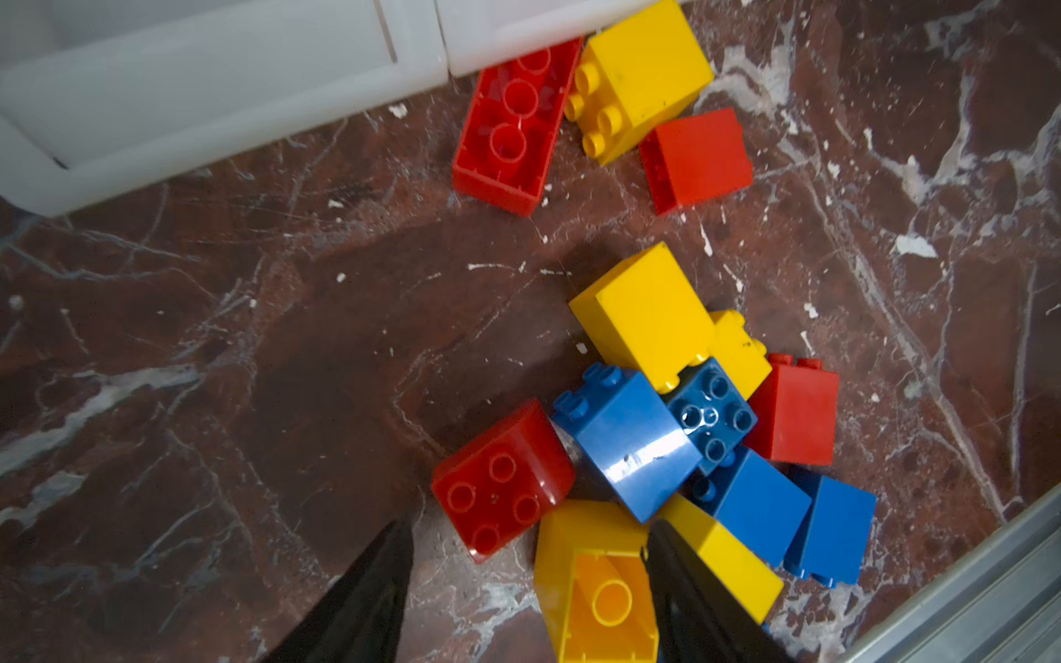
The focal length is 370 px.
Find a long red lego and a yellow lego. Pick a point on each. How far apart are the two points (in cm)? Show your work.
Long red lego: at (503, 159), depth ~ 13.0 cm
Yellow lego: at (642, 72), depth ~ 13.0 cm
Offset across the image ~ 5.7 cm
Depth offset = 13.0 - 13.0 = 0.0 cm
Distance = sqrt(offset across the image**2 + depth offset**2) = sqrt(5.7**2 + 0.0**2) = 5.7 cm
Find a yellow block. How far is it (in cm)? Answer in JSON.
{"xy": [746, 576], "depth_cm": 11.5}
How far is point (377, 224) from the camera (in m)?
0.142
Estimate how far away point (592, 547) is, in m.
0.112
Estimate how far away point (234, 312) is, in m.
0.132
